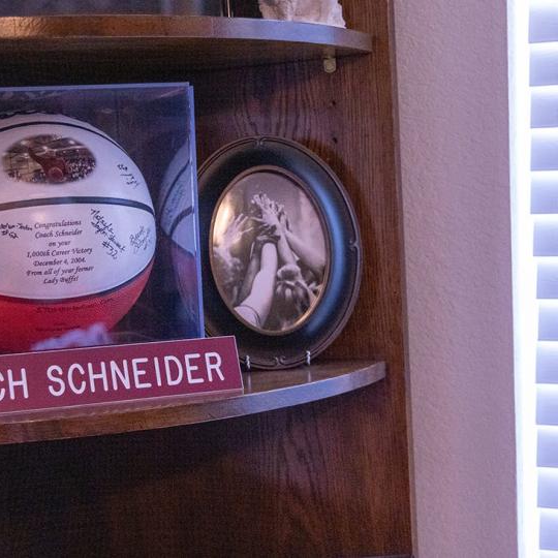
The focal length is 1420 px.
Given the red nameplate sign and pixel 302,212, the farther one from the lens is pixel 302,212.
The depth of the photo of hands reaching for ball is 1.6 m.
The depth of the red and white basketball is 1.4 m.
Between pixel 98,408 and pixel 416,238, the object deeper in the scene is pixel 416,238.
